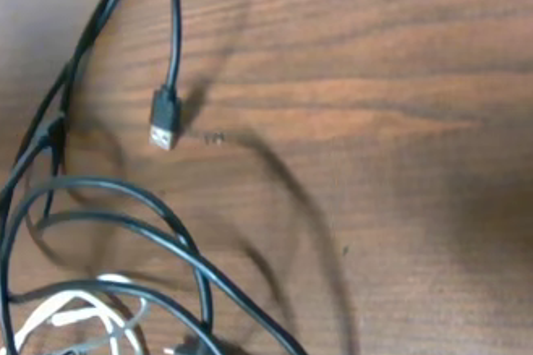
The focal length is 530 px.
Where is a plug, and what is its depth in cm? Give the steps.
Location: (164, 115)
Edges: (164, 148), (167, 86)
Size in the image = sqrt((167 - 164)^2 + (148 - 86)^2) = 62 px
Actual size: about 3.2 cm
Depth = focal length * actual size / size in the image = 530 * 3.2 / 62 = 27.4 cm
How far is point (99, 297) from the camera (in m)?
0.28
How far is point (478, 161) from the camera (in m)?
0.20
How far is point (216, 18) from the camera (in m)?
0.29
